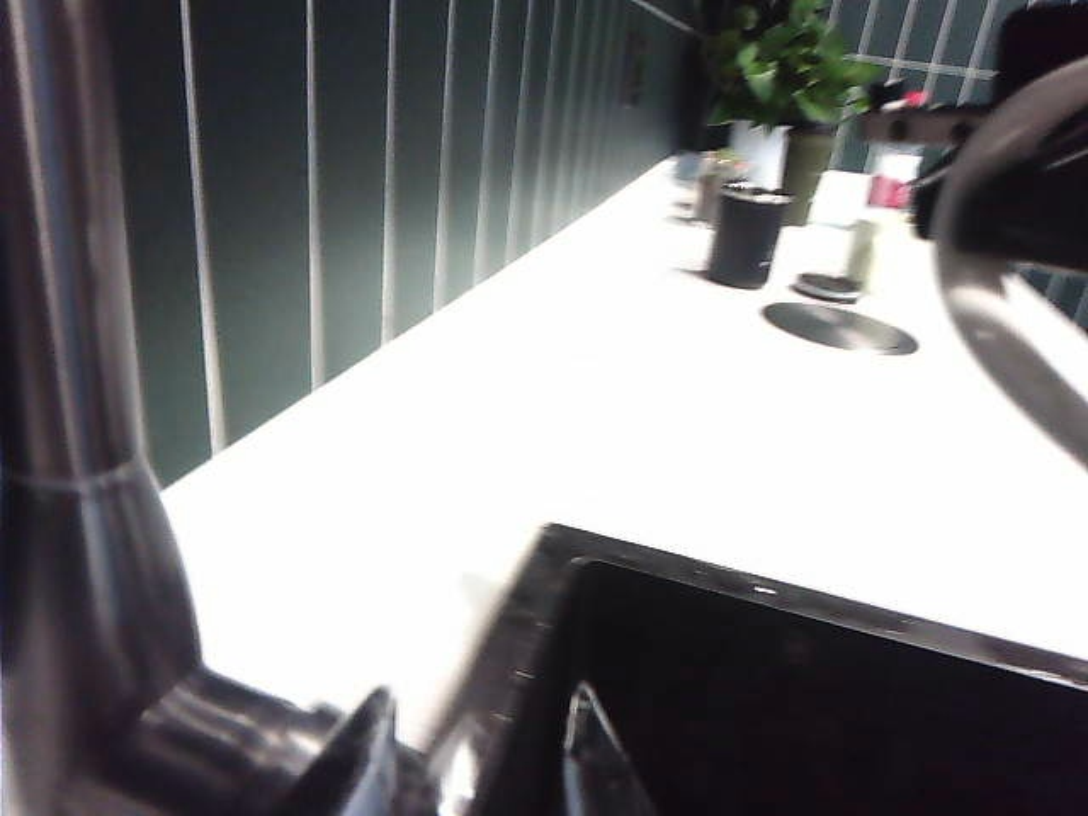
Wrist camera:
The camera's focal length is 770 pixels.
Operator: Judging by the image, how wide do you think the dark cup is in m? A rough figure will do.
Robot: 0.07 metres
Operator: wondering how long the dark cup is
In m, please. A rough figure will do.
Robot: 0.12 metres
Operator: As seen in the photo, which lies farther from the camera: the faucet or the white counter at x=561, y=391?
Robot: the white counter
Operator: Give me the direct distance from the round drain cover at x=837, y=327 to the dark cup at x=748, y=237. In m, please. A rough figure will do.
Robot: 0.15 metres
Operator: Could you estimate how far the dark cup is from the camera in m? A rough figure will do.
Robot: 0.88 metres
